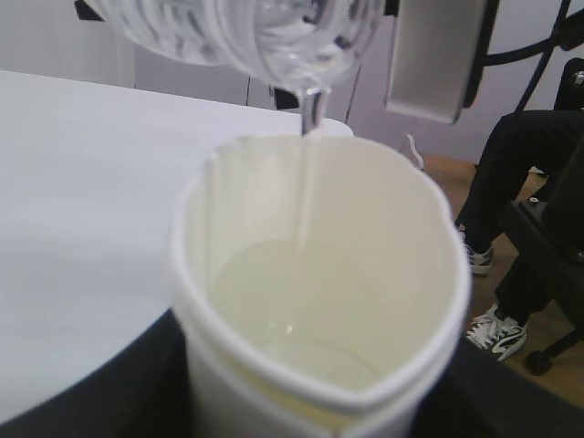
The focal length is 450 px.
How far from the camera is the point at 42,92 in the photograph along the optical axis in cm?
47.1

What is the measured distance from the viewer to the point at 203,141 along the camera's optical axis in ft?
1.45

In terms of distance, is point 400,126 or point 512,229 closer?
point 512,229

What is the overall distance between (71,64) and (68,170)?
89.0cm

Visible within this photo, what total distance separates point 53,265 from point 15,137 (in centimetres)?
17.4

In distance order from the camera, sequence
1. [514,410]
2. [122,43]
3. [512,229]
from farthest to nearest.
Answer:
[122,43], [512,229], [514,410]

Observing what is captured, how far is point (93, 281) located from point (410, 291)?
0.22 meters

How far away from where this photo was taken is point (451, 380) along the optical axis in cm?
7.8

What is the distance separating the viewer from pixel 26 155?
36.9 centimetres

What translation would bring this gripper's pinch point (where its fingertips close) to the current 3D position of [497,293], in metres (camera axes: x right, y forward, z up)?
(0.514, 1.016, -0.192)

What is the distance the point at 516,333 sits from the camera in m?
1.11

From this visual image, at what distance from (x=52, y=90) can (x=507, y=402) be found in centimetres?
52.0

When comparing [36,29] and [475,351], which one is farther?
[36,29]

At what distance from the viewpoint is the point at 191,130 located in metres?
0.46

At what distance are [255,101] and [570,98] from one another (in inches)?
39.31

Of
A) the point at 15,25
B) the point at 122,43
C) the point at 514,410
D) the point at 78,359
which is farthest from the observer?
the point at 122,43

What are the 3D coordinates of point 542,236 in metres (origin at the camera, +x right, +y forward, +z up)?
(0.173, 0.313, -0.023)

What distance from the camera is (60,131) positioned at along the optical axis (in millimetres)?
410

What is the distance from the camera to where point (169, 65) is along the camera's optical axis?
1.57 meters

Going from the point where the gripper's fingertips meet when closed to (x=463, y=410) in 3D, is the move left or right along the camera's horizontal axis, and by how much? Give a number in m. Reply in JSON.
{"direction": "right", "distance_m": 0.025}

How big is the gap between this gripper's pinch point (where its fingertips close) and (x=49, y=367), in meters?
0.16

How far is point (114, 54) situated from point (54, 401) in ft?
4.81

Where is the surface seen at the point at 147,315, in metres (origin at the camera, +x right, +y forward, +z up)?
(-0.082, 0.256, -0.063)

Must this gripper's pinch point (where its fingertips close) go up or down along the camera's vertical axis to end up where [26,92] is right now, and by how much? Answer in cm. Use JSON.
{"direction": "up", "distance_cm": 14.6}

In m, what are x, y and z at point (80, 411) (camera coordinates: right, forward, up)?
(-0.031, 0.067, -0.031)

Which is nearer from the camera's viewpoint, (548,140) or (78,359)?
(78,359)

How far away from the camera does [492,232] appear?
1.39 m
